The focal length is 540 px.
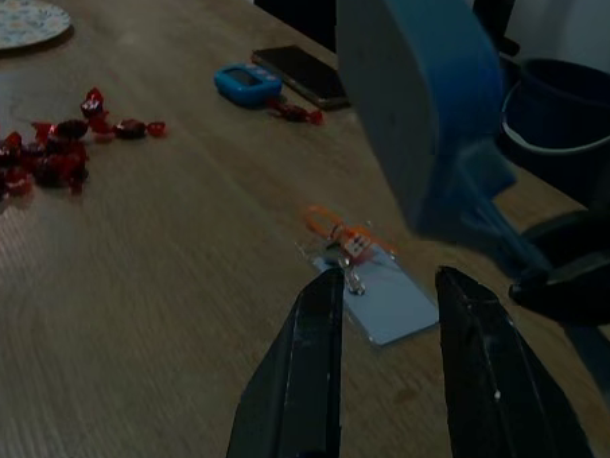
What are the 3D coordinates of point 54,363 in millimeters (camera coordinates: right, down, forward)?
(-132, 71, 296)

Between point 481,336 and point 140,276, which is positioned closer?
point 481,336

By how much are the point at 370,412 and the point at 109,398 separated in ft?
0.441

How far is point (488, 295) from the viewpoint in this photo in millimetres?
92

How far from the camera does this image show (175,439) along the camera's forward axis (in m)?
0.266

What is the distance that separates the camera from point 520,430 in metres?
0.066

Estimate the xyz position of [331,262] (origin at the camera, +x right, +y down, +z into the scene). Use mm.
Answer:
(19, 22, 370)

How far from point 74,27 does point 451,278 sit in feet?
2.297

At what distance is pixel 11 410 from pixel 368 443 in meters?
0.175

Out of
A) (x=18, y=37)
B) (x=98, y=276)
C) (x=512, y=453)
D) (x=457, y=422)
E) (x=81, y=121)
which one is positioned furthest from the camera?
(x=18, y=37)

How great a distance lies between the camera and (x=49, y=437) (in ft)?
0.866

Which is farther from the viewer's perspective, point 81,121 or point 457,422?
point 81,121

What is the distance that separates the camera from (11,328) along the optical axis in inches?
12.30

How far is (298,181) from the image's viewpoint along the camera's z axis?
1.486 feet

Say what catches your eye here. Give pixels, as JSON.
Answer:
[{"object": "clear tag", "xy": [360, 270]}]

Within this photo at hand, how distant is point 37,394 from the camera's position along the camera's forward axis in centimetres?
28.1

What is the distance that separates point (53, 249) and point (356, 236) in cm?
20.1

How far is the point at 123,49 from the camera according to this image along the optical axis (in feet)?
2.086
